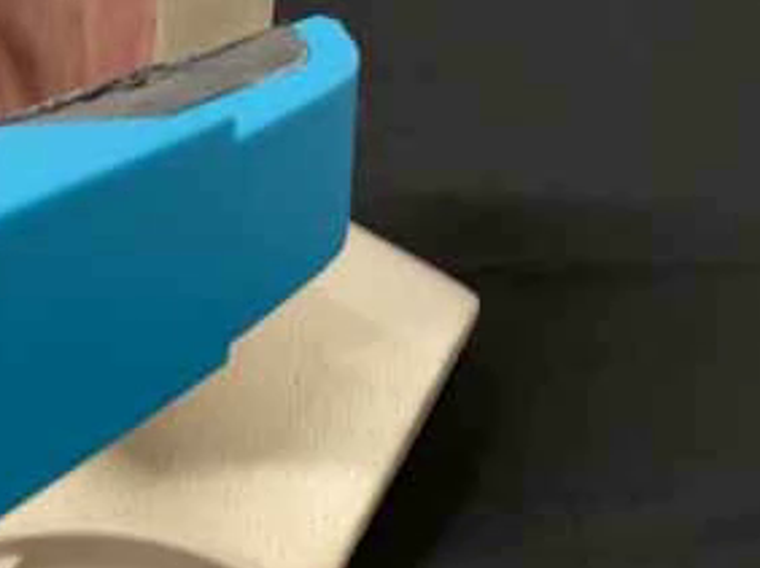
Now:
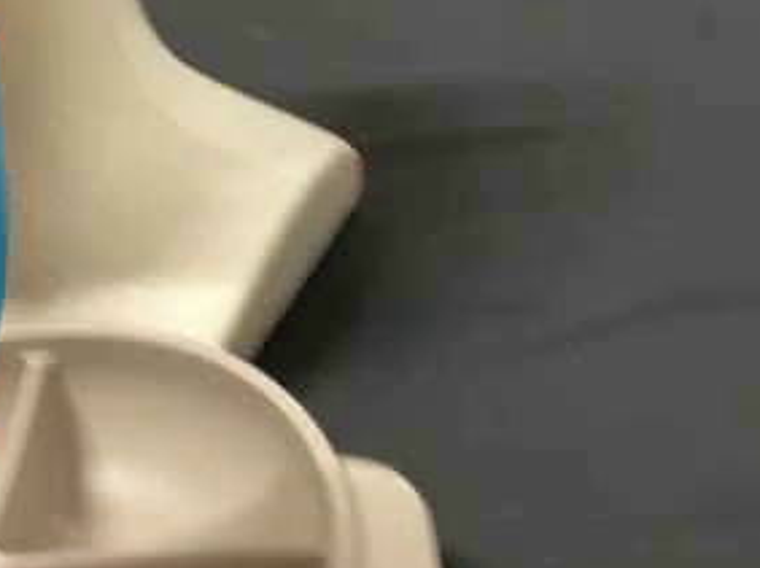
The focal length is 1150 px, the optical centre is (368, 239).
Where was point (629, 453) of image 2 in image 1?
out of view
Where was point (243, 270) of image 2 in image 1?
[378, 455]
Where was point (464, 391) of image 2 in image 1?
out of view
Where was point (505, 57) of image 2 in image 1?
[611, 173]
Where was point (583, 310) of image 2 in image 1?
[713, 500]
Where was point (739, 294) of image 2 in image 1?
out of view
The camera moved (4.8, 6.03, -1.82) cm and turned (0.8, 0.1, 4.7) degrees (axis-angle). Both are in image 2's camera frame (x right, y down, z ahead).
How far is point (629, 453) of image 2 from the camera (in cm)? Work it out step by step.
Match in image 1: out of view, so can't triangulate
Depth ≈ 35.8 cm
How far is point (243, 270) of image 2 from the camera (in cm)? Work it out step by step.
Match in image 1: (378, 455)
Lens distortion: small
Corrected for the turn = (378, 455) rotated by (-0.8, -0.1, -4.7) degrees = (394, 470)
Shift in y = 470 − 270 = 200 px
Pixels from centre = 470 − 239 = 231 px
Depth = (focal length × move down − pixels from centre × move ahead) ÷ shift = (1150 × 6.03 − 231 × (-1.82)) ÷ 200 = (6934.5 − (-420.42)) ÷ 200 = 7354.92 ÷ 200 = 36.8 cm
